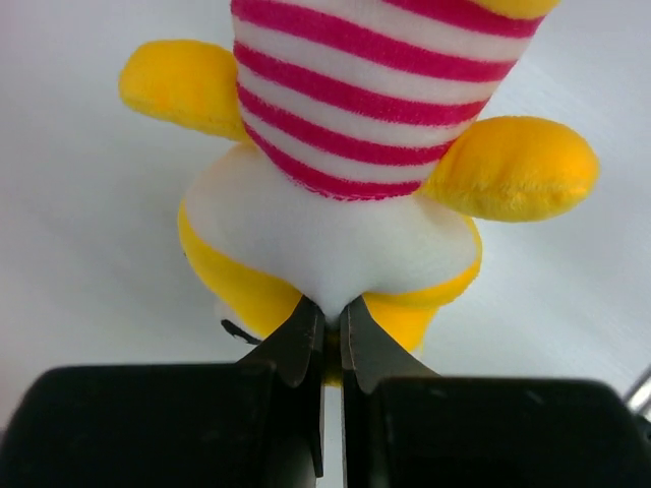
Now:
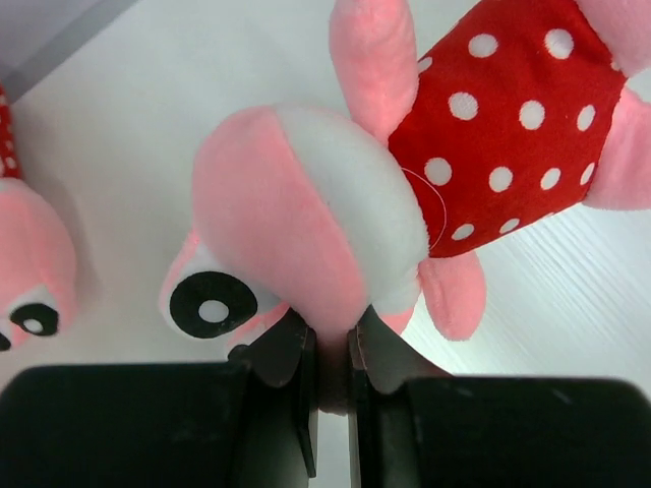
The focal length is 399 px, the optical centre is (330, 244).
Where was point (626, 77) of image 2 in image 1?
out of view
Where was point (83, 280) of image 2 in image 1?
out of view
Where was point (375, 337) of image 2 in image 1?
on the gripper
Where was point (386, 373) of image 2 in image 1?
on the gripper
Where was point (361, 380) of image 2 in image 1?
on the gripper
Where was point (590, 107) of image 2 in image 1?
out of view
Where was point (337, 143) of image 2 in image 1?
out of view
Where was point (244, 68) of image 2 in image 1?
out of view
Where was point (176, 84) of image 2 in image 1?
out of view
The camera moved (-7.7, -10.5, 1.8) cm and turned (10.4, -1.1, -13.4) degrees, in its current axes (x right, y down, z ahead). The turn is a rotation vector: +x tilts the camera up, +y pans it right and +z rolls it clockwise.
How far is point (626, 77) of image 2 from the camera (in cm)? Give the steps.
In image 1: out of view, so can't triangulate
Depth: about 11.9 cm
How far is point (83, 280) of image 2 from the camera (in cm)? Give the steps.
In image 1: out of view, so can't triangulate
Depth: about 29.5 cm
